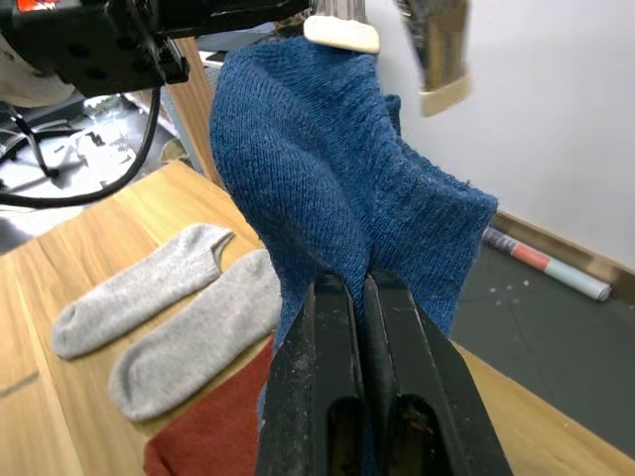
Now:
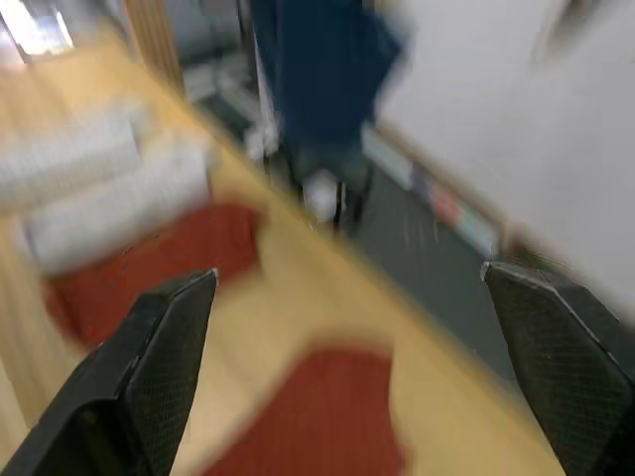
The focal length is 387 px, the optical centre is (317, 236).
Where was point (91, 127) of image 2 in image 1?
[161, 232]
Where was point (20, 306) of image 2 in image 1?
[112, 443]
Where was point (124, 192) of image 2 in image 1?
[201, 295]
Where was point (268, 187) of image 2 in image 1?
hidden
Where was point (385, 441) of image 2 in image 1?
out of view
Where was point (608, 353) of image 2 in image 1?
on the gripper
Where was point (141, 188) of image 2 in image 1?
[218, 288]
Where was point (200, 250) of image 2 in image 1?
hidden
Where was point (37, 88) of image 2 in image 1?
[109, 205]
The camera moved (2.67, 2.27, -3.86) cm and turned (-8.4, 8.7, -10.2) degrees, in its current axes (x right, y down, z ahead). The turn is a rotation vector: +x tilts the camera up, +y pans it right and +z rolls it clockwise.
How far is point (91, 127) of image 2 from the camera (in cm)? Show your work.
Match in image 1: (161, 232)
Lens distortion: small
Corrected for the turn = (161, 232) rotated by (8.4, -8.7, 10.2) degrees = (93, 136)
Parallax in y = 136 - 127 = 9 px, too small to triangulate
Depth ≈ 44.7 cm
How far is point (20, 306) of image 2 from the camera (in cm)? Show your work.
Match in image 1: (112, 443)
Lens distortion: too large to triangulate
Depth ≈ 31.2 cm
